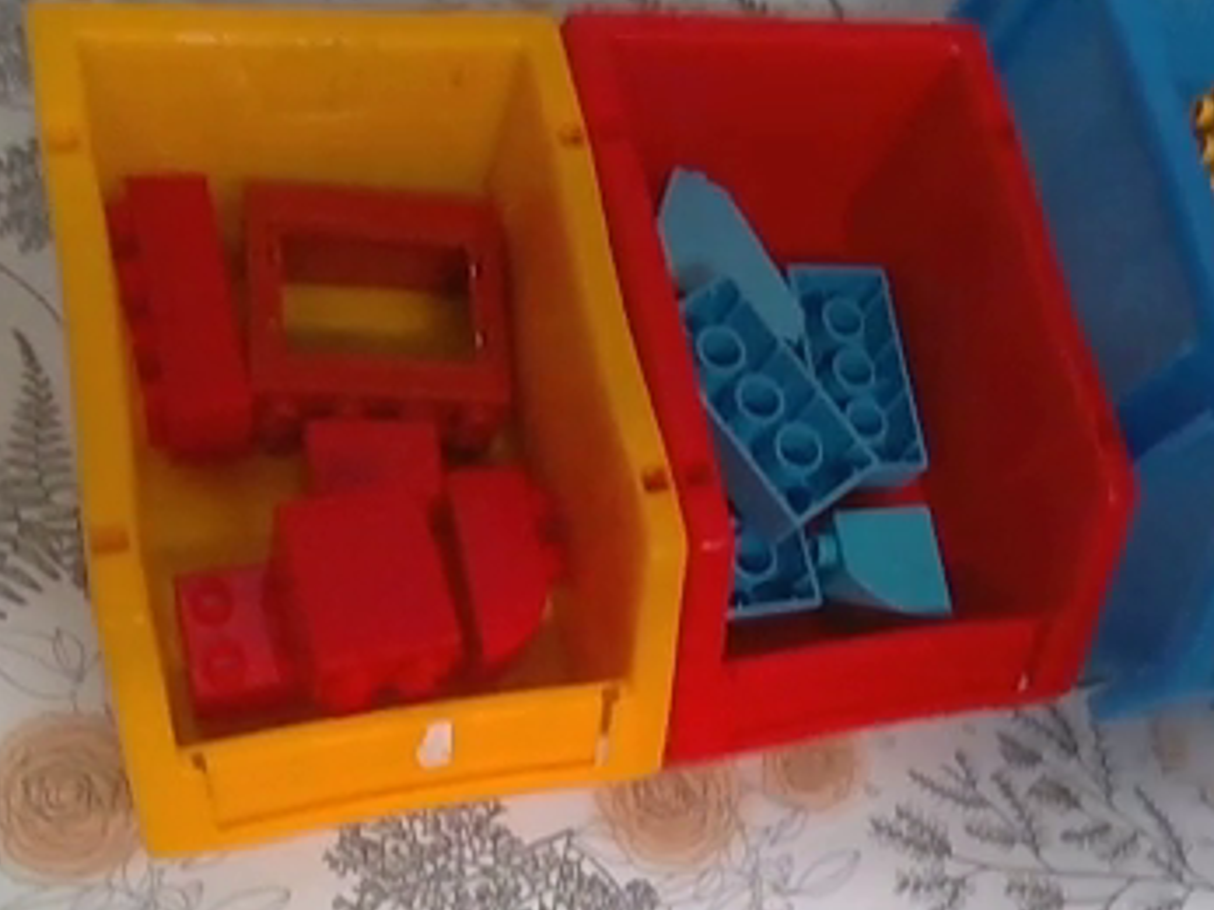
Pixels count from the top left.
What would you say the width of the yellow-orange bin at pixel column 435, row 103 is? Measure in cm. 11.7 centimeters.
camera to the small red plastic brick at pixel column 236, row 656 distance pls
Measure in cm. 31.5 centimeters.
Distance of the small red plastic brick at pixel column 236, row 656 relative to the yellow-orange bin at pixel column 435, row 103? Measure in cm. 14.2 centimeters.
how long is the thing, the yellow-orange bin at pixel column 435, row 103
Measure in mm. 182 millimeters.
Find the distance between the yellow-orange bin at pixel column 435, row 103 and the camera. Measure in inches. 13.0 inches.
